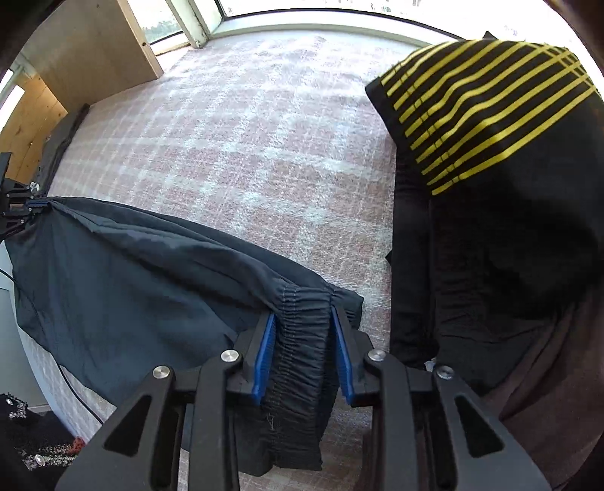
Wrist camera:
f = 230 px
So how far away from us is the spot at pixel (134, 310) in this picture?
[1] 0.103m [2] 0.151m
2
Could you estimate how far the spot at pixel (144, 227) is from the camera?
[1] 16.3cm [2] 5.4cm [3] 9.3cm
1
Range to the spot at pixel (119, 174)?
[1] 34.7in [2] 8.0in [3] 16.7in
2
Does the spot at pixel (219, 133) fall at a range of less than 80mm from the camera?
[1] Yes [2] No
2
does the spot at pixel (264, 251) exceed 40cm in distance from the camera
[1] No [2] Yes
1
